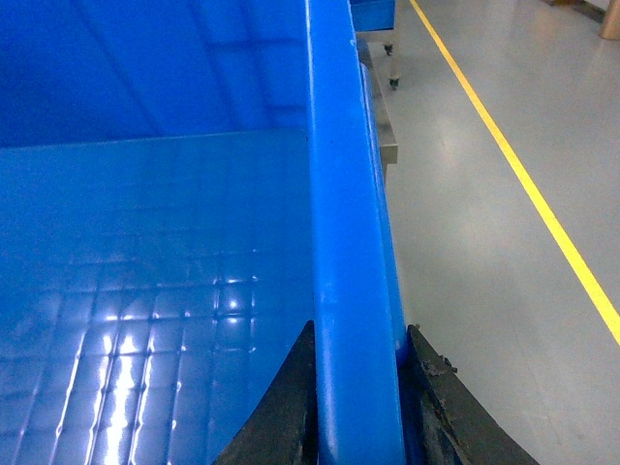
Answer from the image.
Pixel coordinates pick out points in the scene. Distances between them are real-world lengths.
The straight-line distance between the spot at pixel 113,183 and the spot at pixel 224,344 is 157 mm.
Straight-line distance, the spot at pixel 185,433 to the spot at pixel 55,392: 87 mm.
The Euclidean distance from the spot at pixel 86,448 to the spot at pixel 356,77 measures 233 mm.
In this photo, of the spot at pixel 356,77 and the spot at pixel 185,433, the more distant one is the spot at pixel 185,433.
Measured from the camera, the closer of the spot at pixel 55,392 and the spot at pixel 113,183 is the spot at pixel 55,392.
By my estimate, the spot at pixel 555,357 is 1180 mm from the camera.
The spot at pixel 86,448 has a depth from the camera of 211 mm.
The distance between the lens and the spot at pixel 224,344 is 232 mm.
